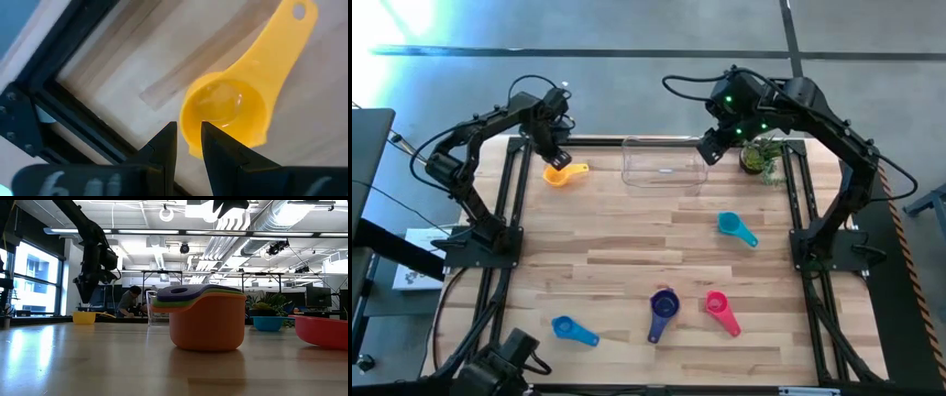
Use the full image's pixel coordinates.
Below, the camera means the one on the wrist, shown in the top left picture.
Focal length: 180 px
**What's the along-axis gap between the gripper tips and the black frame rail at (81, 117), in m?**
The black frame rail at (81, 117) is 0.060 m ahead.

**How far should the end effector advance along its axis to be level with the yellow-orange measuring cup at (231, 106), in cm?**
About 5.9 cm, forward only.

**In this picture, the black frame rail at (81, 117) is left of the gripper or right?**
Confirmed: left.

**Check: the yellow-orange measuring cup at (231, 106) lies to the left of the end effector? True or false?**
false

